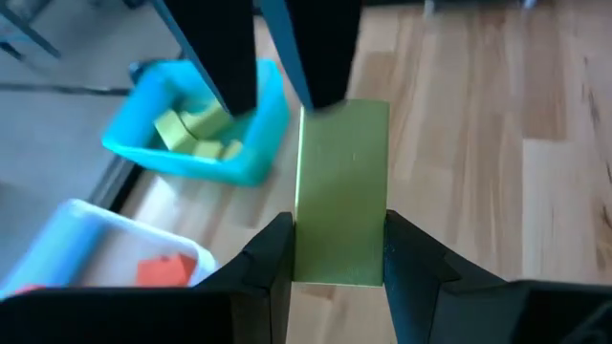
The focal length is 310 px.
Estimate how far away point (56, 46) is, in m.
2.656
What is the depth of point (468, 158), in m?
0.275
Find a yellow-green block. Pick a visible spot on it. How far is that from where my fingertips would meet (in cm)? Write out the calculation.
Where the fingertips would meet: pixel (337, 229), depth ≈ 11.0 cm
Yellow-green block: pixel (340, 195), depth ≈ 9.7 cm
Ahead = object depth - fingertip depth = 9.7 - 11.0 = -1.3 cm
Right of the fingertips ≈ 0.0 cm
Down from the fingertips ≈ -1.3 cm
Total distance = √(ahead² + right² + down²) = √((-1.3)² + 0.0² + (-1.3)²) = 1.8 cm
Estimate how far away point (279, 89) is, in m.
0.326
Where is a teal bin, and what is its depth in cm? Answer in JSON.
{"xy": [170, 82], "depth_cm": 39.7}
